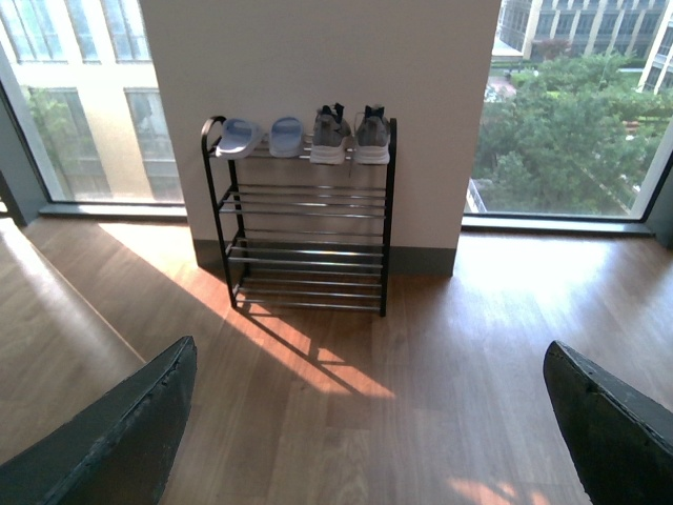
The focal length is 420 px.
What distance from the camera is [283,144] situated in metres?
1.12

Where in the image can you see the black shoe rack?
(304, 216)

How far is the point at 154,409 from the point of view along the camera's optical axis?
0.08 meters

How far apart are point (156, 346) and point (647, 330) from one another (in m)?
1.36

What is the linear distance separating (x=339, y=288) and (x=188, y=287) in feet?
1.58

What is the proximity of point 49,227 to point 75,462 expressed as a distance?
78.39 inches

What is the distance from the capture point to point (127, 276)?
139.6cm

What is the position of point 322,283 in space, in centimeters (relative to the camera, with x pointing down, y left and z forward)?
(8.2, 4.6, 132.6)

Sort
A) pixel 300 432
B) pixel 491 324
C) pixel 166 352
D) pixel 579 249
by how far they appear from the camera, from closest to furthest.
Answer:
pixel 166 352, pixel 300 432, pixel 491 324, pixel 579 249

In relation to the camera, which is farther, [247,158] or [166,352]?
[247,158]

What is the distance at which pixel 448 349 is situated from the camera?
43.57 inches

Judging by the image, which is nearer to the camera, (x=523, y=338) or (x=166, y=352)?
(x=166, y=352)

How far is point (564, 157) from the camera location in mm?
1594

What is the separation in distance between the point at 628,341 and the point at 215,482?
3.641ft

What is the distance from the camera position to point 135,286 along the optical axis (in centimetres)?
134.2

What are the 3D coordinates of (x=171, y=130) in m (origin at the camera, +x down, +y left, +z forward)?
(-0.367, 0.478, 1.209)

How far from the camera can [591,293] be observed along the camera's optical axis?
132.1 cm

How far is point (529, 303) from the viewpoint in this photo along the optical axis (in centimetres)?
127.7
